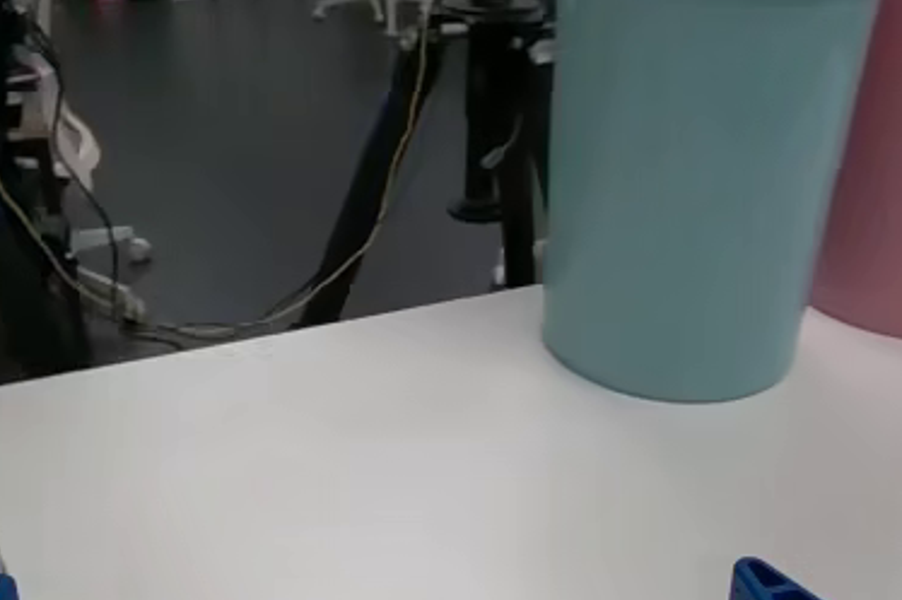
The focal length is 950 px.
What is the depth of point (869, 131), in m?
0.538
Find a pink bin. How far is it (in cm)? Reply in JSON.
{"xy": [895, 234], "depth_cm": 54.9}
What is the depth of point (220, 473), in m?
0.467
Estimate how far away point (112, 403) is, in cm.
52.3
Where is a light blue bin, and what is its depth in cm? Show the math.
Pixel: (700, 133)
Edges: (552, 163), (836, 172)
Apparent span = √((836 - 552)² + (172 - 163)²) = 284 px
Physical span ≈ 14.2 cm
Depth = focal length · physical span / apparent span = 950 · 14.2 / 284 = 47.5 cm
